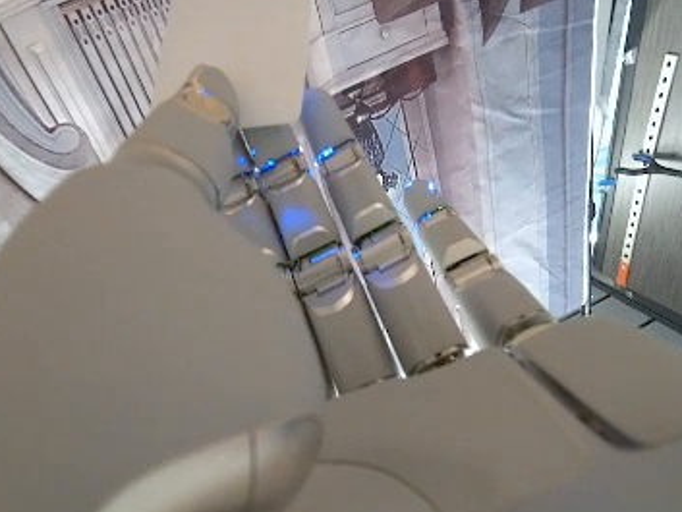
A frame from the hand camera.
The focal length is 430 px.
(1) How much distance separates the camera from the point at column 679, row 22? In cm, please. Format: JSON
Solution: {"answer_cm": 149.1}
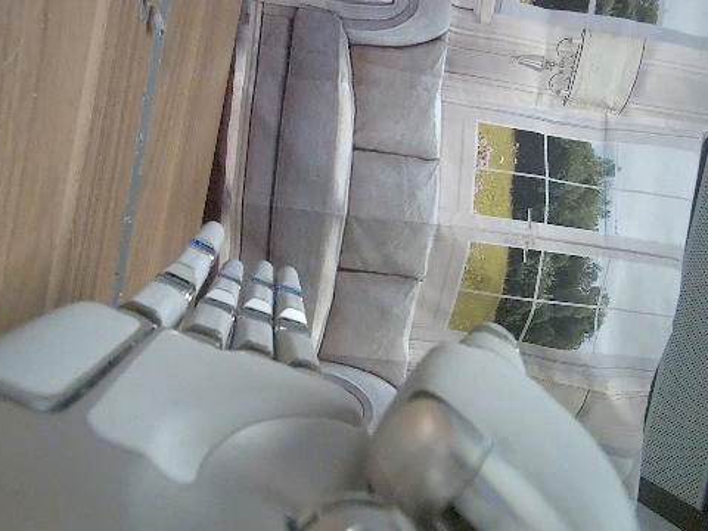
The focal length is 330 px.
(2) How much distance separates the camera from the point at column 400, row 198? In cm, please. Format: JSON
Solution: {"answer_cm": 55.9}
